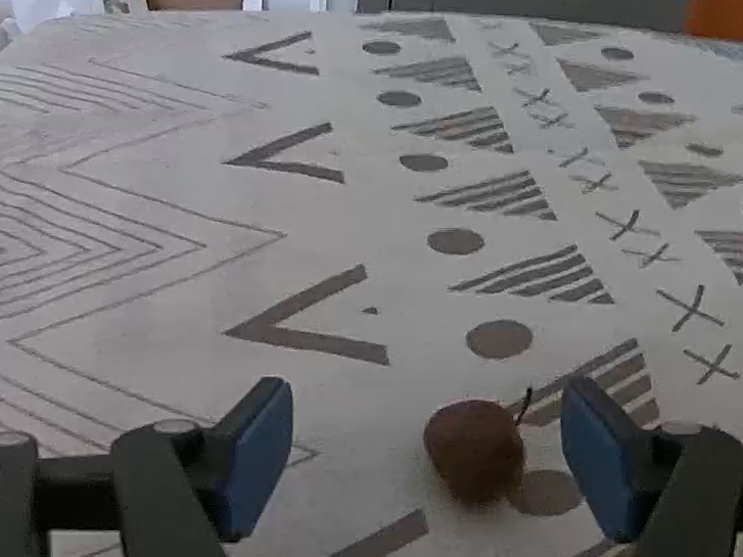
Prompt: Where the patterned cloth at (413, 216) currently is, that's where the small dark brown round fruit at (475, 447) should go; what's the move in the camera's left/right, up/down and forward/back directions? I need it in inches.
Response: left 0.6 in; up 2.1 in; forward 3.5 in

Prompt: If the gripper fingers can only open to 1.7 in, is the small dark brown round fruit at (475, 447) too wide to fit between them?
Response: no

